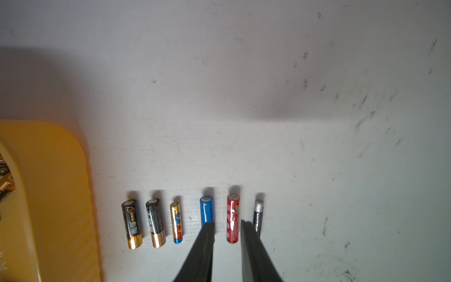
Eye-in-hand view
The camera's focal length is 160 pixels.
(1) How much more forward travel do the fingers need to be level with the red battery near (232, 209) in millimetres?
Solution: ~52 millimetres
(2) How far apart sideways are the gripper tips and the red battery near (232, 209), and in what direction in millimetres?
Solution: right by 7 millimetres
